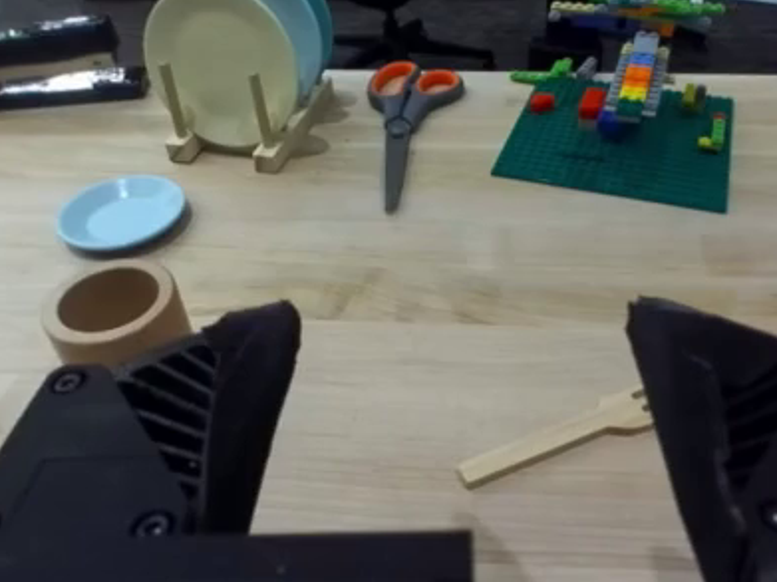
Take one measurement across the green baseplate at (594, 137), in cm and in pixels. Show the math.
Real span ≈ 15.6 cm
Endpoints: (515, 126), (728, 156)
Span in pixels = √((728 − 515)² + (156 − 126)²) = 215 px
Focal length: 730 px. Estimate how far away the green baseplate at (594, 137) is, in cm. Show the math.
Depth = focal length × real span / span in pixels = 730 × 15.6 / 215 = 53.0 cm
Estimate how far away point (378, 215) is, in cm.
48.0
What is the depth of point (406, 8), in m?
2.79
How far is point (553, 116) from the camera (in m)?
0.57
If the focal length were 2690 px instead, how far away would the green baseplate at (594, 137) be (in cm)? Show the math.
Depth = focal length × real span / span in pixels = 2690 × 15.6 / 215 = 195.2 cm
